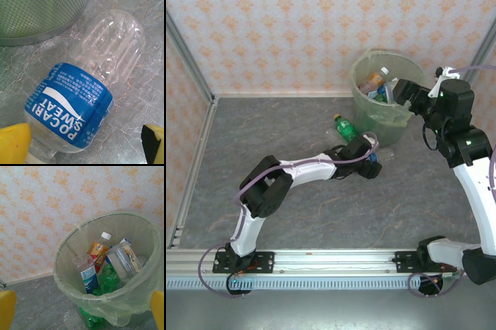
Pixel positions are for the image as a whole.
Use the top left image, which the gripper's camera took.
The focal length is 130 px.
Prompt: If you measured straight from the spot at pixel (102,137) to the spot at pixel (52,33) with a ruler, what would you get?
Response: 5.3 inches.

Prompt: Tell me how far into the scene the spot at pixel (123,35) sits, measured from the camera.
Response: 4.4 inches.

Prompt: How far does the camera sit from the spot at pixel (70,19)?
Response: 6.6 inches.

Prompt: Of the spot at pixel (102,137) and the spot at pixel (65,76), which is a longer way from the camera?
Response: The spot at pixel (102,137).

Prompt: Is the spot at pixel (92,13) farther from the camera than the spot at pixel (52,33), or is it the other way around?
Response: The spot at pixel (92,13).

Prompt: Compute the depth of the spot at pixel (18,76) in camera coordinates.
Response: 6.0 inches.

